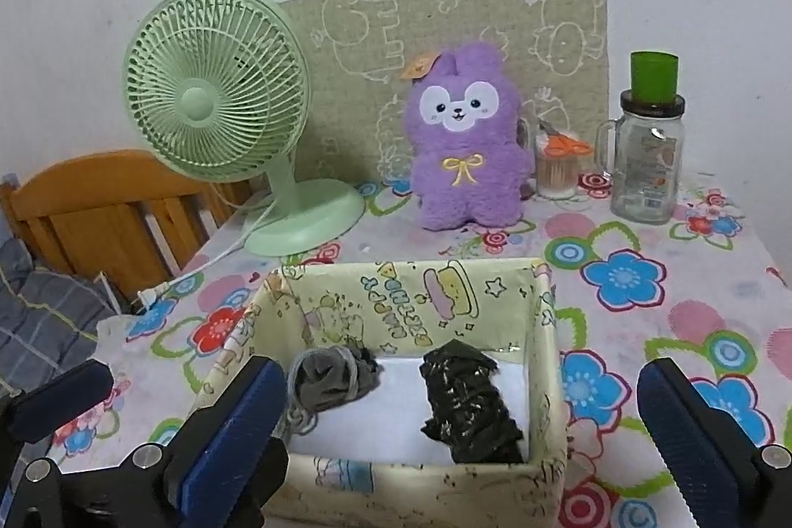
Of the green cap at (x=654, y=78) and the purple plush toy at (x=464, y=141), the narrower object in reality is the green cap.
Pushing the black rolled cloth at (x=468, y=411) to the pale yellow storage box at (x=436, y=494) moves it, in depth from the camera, closer
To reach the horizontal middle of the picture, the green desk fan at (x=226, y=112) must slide right.
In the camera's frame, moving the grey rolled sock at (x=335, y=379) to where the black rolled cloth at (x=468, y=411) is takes 8.9cm to the right, 1.4cm down and 1.6cm back.
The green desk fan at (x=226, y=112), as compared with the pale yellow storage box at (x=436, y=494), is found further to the left in the image.
